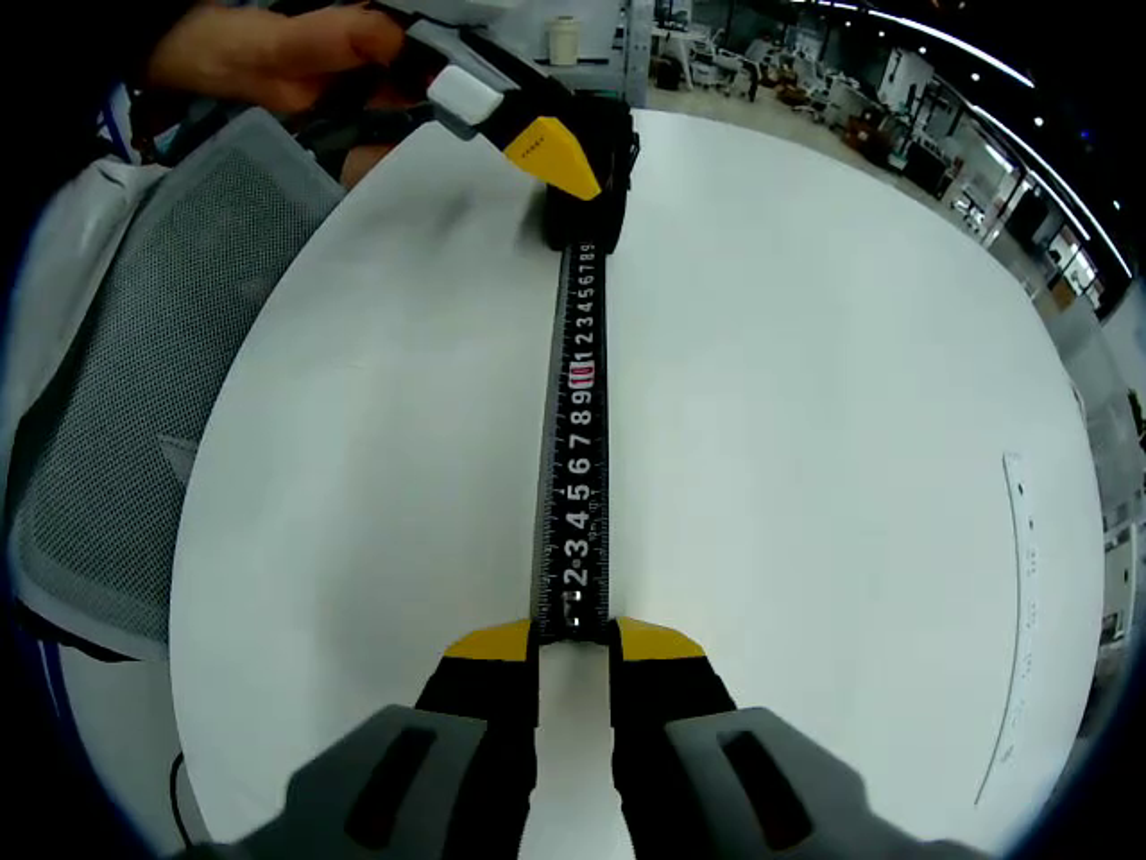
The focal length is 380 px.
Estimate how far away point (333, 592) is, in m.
0.127
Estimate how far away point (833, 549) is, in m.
0.135
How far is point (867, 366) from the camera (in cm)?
17.5
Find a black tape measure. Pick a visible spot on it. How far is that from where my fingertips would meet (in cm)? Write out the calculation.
Where the fingertips would meet: pixel (591, 614), depth ≈ 12.5 cm
Black tape measure: pixel (570, 595), depth ≈ 11.4 cm
Ahead = object depth - fingertip depth = 11.4 - 12.5 = -1.1 cm
Right of the fingertips ≈ -0.7 cm
Down from the fingertips ≈ -1.3 cm
Total distance = sqrt(ahead^2 + right^2 + down^2) = sqrt((-1.1)^2 + (-0.7)^2 + (-1.3)^2) = 1.8 cm
